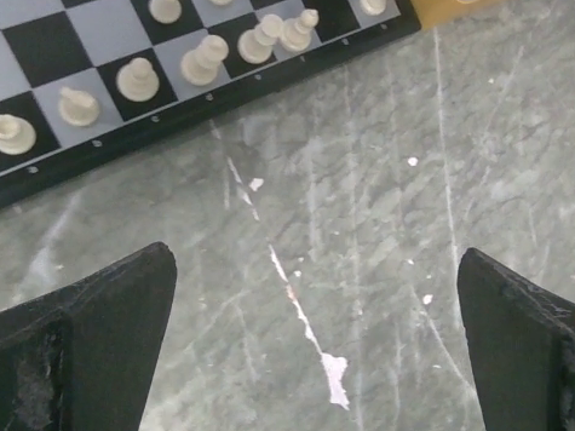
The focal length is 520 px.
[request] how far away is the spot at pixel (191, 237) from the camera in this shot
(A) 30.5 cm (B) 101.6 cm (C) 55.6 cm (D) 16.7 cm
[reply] (A) 30.5 cm
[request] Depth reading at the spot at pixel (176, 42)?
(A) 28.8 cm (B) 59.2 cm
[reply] (A) 28.8 cm
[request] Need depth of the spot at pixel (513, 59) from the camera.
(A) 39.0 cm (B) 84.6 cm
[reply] (A) 39.0 cm
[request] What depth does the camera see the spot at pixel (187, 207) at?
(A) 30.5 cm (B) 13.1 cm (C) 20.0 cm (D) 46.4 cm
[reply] (A) 30.5 cm
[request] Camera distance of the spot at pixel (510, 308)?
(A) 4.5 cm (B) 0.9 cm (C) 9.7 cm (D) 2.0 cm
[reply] (C) 9.7 cm
